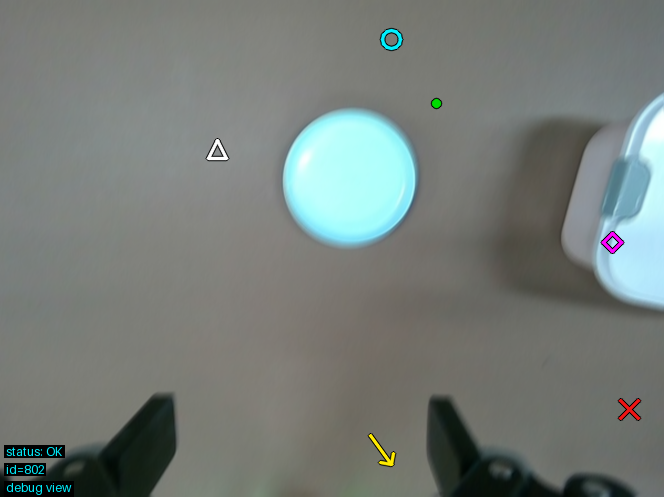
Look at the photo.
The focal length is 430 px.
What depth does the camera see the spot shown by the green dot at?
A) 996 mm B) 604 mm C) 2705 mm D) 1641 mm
B
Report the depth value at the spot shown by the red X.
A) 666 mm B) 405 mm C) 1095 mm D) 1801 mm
A
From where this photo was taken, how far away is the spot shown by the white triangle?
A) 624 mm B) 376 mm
A
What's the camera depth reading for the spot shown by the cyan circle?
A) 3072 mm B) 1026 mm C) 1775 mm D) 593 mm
D
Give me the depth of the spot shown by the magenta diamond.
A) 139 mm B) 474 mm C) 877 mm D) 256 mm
B
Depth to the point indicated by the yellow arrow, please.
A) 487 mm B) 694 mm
B
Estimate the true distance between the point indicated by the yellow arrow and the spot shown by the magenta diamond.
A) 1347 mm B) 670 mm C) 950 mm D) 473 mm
D
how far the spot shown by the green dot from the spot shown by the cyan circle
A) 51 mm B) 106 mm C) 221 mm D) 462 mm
B
